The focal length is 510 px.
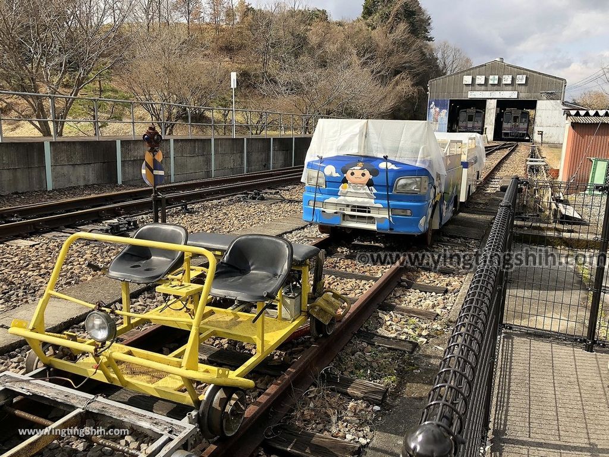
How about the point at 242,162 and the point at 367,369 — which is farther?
the point at 242,162

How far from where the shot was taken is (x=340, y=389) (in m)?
4.32

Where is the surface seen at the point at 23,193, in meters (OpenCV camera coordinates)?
(-7.12, -0.90, 12.95)

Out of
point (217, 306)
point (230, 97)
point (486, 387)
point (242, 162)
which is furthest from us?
point (230, 97)

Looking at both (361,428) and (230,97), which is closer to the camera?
(361,428)

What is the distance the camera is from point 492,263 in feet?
10.1

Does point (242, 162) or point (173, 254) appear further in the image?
point (242, 162)

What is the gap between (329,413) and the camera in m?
3.99

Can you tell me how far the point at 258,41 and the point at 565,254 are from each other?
52038 mm

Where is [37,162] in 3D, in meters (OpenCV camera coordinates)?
(-6.96, -1.73, 13.34)

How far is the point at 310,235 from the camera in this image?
9.78m

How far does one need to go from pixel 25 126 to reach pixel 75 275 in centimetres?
2514

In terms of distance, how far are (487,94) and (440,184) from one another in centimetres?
4996

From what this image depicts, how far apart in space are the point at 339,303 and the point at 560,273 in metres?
4.55

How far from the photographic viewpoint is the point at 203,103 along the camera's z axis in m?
34.2

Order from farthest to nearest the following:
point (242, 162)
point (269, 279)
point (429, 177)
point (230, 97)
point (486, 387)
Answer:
point (230, 97), point (242, 162), point (429, 177), point (269, 279), point (486, 387)

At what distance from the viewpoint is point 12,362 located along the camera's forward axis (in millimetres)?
4473

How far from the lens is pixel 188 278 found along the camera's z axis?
4727mm

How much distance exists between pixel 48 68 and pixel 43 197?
9.39 metres

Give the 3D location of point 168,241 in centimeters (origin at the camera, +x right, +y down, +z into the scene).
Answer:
(-123, 12, 462)

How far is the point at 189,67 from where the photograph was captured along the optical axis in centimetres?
3200

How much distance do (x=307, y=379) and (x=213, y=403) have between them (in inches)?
48.2

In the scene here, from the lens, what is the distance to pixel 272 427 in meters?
3.72
